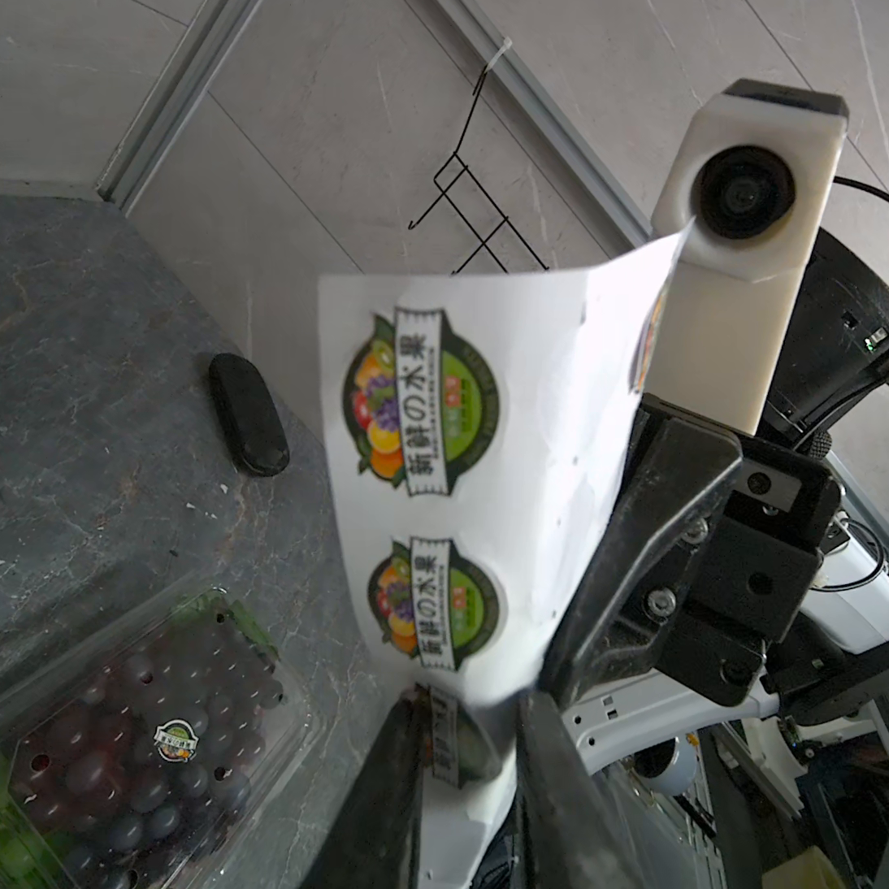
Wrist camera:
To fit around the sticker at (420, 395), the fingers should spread 2 centimeters.
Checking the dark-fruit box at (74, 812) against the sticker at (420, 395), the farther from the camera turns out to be the dark-fruit box.
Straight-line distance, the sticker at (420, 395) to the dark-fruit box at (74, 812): 36 centimeters.
